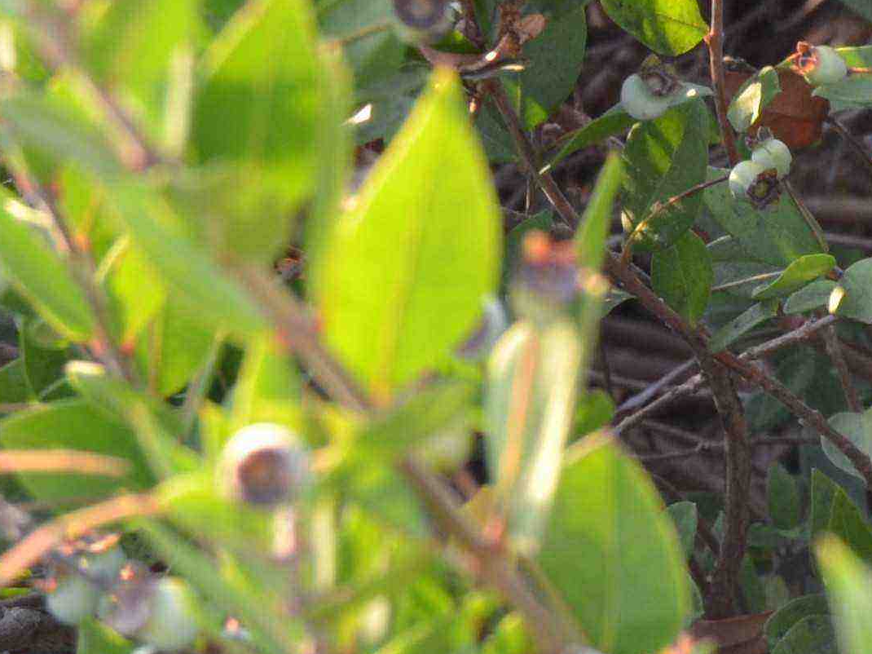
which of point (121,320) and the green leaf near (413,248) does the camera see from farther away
Point (121,320)
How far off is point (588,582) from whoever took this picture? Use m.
0.388 meters
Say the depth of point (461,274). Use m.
0.357 meters
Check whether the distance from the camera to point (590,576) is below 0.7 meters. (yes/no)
Yes
